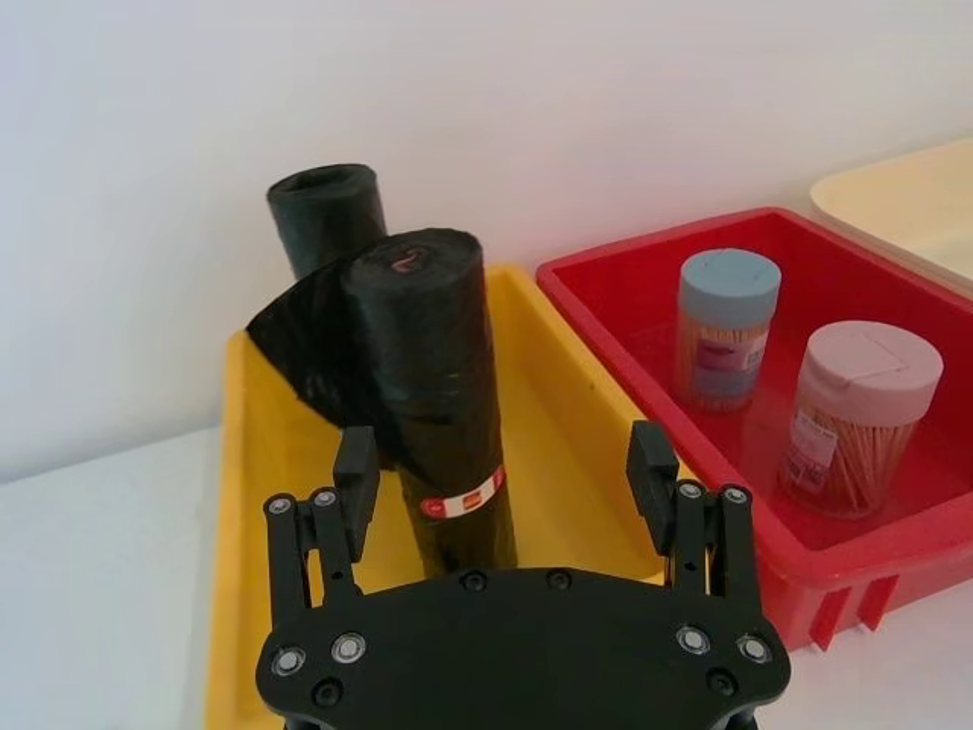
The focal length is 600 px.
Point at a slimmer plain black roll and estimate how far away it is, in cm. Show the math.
Location: (326, 215)
Endpoints: (279, 233), (378, 195)
Span in the image = sqrt((378 - 279)^2 + (233 - 195)^2) = 106 px
True span ≈ 4.6 cm
Depth = focal length * true span / span in the image = 600 * 4.6 / 106 = 26.0 cm
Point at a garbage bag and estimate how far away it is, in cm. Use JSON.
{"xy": [434, 365], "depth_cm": 18.4}
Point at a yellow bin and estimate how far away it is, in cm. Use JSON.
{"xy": [251, 517], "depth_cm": 25.1}
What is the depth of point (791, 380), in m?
0.37
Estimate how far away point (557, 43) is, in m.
0.34
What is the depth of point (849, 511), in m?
0.28
